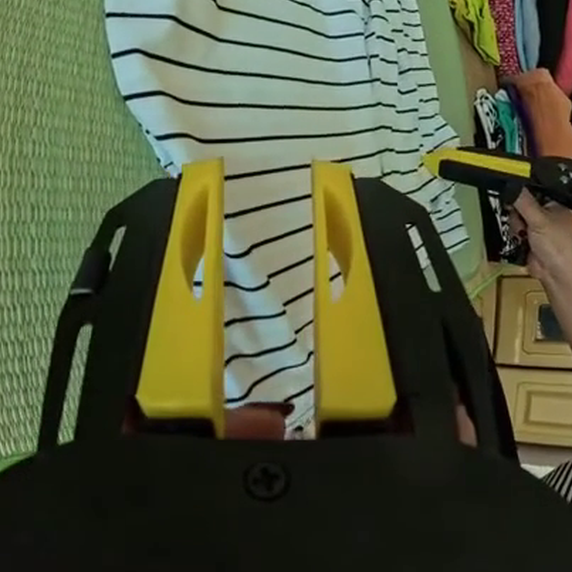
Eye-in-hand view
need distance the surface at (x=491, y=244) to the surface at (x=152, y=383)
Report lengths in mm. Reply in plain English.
distance from the surface at (x=491, y=244) to the surface at (x=152, y=383) is roughly 943 mm

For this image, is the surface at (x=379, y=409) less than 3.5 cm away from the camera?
No.

